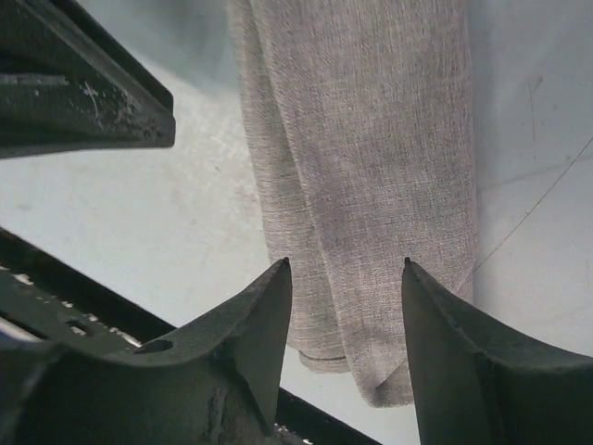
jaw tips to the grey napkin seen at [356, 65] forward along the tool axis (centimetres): 6.2
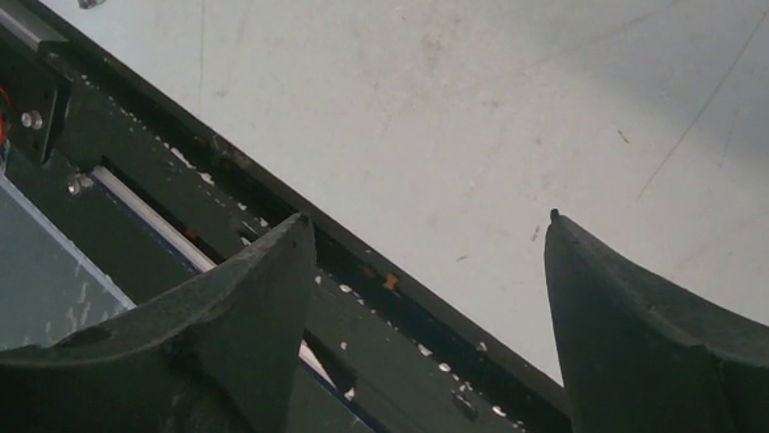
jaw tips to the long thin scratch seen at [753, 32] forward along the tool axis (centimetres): 8.5
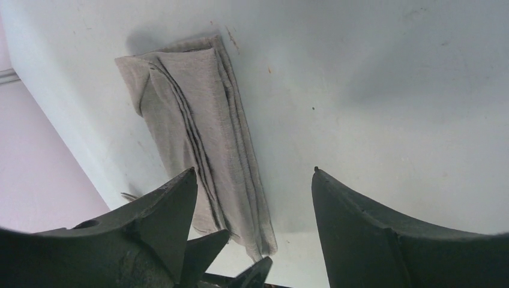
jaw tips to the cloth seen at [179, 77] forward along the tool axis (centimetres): 12.6
